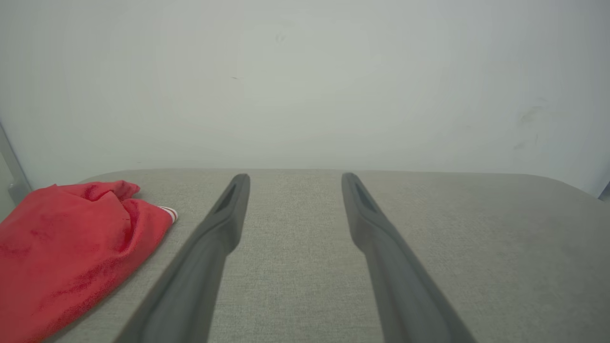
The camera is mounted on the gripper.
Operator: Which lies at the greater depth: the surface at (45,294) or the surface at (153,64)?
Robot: The surface at (153,64).
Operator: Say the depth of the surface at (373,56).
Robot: 56.1 centimetres.
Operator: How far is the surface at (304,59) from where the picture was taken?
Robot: 54.9 centimetres.
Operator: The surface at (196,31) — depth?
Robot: 50.4 centimetres.
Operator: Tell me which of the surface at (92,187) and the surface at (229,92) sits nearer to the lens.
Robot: The surface at (92,187).
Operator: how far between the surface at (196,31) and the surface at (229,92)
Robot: 14.3 centimetres.
